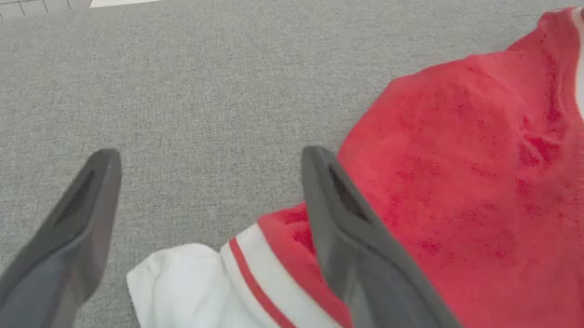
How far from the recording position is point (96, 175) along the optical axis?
9.0cm

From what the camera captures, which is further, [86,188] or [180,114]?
[180,114]

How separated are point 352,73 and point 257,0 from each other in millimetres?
126

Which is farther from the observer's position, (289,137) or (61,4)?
(61,4)

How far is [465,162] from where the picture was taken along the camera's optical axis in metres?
0.193

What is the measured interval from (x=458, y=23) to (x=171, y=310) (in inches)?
10.83

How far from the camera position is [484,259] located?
18.0 centimetres

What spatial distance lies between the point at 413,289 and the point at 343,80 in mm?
222

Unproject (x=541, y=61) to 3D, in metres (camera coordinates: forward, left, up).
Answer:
(0.242, -0.118, 0.050)

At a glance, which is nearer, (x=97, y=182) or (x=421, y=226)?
(x=97, y=182)

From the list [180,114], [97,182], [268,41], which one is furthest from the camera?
[268,41]

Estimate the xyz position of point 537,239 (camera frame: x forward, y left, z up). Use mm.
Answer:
(189, -88, -27)

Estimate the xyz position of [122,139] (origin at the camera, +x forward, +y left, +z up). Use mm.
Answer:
(246, 96, 14)

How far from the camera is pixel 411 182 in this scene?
0.615 feet

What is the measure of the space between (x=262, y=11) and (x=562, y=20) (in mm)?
190

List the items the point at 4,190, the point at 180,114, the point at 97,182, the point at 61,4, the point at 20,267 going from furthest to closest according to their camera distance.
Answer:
the point at 61,4
the point at 180,114
the point at 4,190
the point at 97,182
the point at 20,267

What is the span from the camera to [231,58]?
301 mm

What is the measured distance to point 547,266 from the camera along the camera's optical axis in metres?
0.186

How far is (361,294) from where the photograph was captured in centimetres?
7.8

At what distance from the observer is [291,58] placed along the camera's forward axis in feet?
0.987

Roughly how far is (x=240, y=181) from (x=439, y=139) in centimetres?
9.1

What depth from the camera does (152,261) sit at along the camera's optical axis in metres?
0.187

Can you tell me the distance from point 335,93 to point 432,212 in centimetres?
11.5
